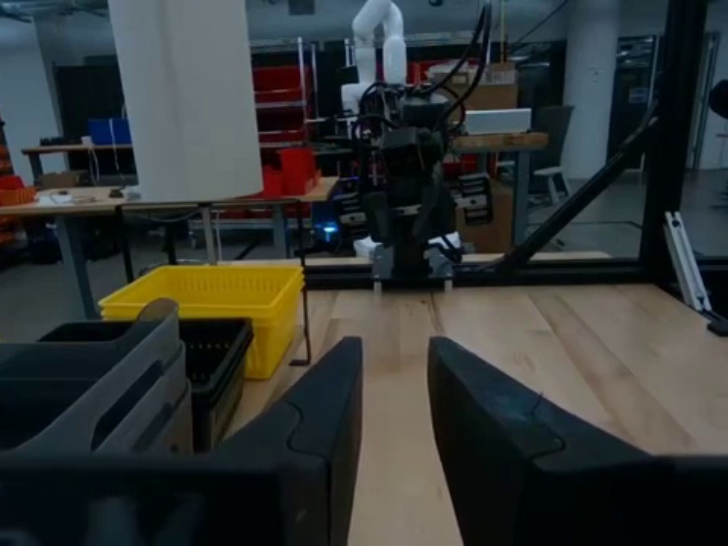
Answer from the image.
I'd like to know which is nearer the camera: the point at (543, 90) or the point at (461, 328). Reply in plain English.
Pretty sure it's the point at (461, 328).

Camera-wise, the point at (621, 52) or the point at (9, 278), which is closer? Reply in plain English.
That's the point at (9, 278).

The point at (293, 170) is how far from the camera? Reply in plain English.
Close to 2.3 m.

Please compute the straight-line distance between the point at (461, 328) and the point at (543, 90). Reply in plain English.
I'd say 4.7 m.

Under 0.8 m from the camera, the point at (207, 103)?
Yes

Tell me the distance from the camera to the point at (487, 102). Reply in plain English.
Its depth is about 2.5 m.

